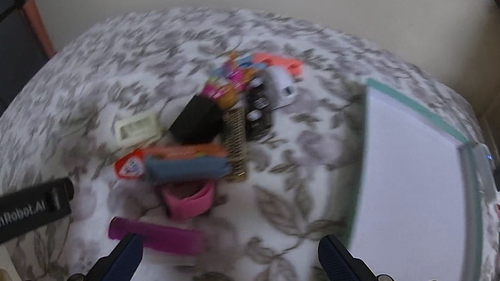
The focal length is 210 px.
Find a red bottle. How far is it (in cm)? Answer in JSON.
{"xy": [129, 166], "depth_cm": 19.4}
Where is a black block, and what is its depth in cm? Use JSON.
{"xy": [196, 120], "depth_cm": 18.9}
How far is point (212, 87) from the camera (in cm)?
21.3
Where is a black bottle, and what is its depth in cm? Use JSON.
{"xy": [258, 113], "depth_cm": 19.8}
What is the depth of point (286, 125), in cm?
22.6
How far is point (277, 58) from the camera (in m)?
0.259
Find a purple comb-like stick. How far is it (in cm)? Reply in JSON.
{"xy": [156, 236], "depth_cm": 14.2}
